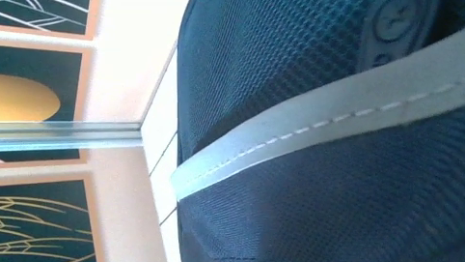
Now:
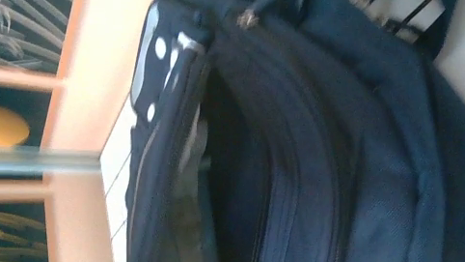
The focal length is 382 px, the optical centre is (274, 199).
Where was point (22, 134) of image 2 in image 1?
[53, 108]
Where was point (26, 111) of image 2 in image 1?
[55, 81]
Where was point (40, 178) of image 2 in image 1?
[76, 156]
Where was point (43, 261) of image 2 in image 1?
[89, 250]
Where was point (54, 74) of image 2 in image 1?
[82, 34]
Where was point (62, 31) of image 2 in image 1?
out of view
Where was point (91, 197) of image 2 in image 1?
[133, 175]
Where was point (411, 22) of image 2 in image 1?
out of view
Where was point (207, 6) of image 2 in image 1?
out of view
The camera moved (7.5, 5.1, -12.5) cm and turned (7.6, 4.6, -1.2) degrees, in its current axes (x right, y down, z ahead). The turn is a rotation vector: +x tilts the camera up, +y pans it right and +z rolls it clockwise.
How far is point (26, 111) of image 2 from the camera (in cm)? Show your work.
Same point in image 1: (55, 81)
Lens distortion: small
Without the rotation = (55, 81) rotated by (-7.6, -4.6, 1.2) degrees = (22, 125)
Disparity in y = 125 - 111 = 14 px
Pixels from centre = 125 - 199 = -74 px
Depth = (focal length × move down - pixels from centre × move ahead) / disparity = (382 × 5.1 - (-74) × (-12.5)) / 14 = (1948.2 - 925) / 14 = 1023.2 / 14 = 73.1 cm
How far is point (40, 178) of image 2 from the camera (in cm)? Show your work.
Same point in image 1: (76, 156)
Lens distortion: small
Without the rotation = (76, 156) rotated by (-7.6, -4.6, 1.2) degrees = (37, 201)
Disparity in y = 201 - 178 = 23 px
Pixels from centre = 201 - 199 = 2 px
Depth = (focal length × move down - pixels from centre × move ahead) / disparity = (382 × 5.1 - 2 × (-12.5)) / 23 = (1948.2 - (-25)) / 23 = 1973.2 / 23 = 85.8 cm
